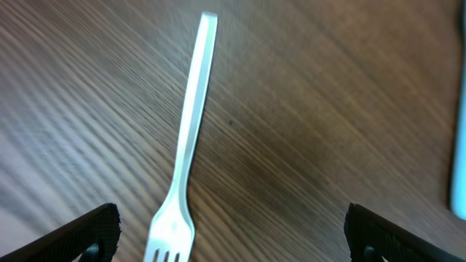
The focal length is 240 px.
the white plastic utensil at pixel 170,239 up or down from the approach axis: down
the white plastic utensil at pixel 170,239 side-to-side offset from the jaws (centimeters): left by 3.7
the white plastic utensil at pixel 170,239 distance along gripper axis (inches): 1.1
